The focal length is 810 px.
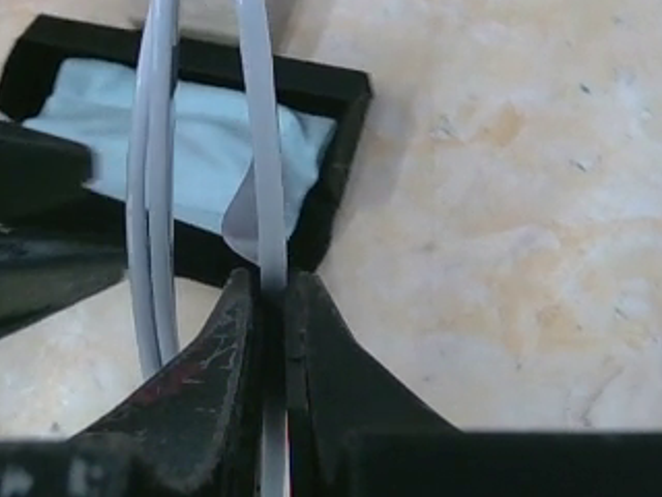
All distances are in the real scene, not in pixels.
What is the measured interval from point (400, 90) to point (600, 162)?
0.089m

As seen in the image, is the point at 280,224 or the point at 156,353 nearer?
the point at 280,224

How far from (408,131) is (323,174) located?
0.044 metres

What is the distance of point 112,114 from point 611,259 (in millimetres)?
223

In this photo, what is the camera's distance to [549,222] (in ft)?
1.070

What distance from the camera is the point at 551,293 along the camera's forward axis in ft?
1.048

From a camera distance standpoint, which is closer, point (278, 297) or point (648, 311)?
point (278, 297)

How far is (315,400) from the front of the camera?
8.9 cm

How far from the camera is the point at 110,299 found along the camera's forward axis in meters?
0.349

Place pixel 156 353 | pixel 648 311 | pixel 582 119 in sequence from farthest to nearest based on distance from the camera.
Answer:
pixel 582 119 > pixel 648 311 > pixel 156 353

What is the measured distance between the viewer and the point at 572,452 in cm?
3.5

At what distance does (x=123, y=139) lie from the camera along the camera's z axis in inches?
13.89

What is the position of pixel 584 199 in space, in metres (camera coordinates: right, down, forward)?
(0.101, -0.020, 0.326)

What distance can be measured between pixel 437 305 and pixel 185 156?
0.123 meters

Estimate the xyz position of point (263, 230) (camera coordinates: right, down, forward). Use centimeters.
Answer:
(-1.0, -0.3, 12.5)

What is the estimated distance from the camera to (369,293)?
0.331 meters

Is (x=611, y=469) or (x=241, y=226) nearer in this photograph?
(x=611, y=469)

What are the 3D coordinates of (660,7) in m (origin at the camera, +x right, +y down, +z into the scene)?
(0.141, -0.103, 0.341)

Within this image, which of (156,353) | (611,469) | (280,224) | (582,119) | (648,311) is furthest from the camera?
(582,119)

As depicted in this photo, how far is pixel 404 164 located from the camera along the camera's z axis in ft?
1.123

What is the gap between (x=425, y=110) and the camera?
34.7 cm

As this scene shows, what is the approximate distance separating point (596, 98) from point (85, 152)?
243mm

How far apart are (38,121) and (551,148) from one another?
22.7cm
